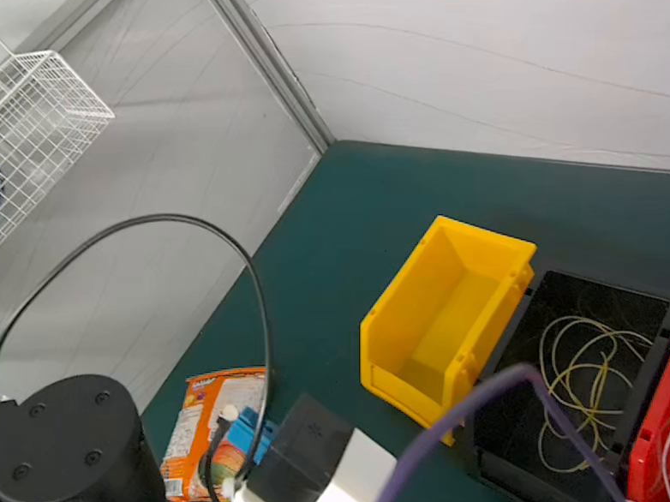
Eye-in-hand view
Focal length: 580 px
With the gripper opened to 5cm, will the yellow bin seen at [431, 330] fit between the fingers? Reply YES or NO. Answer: NO.
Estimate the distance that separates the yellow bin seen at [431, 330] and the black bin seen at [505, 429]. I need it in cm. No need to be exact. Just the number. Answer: 13
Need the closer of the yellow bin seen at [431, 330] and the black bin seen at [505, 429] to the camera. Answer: black bin
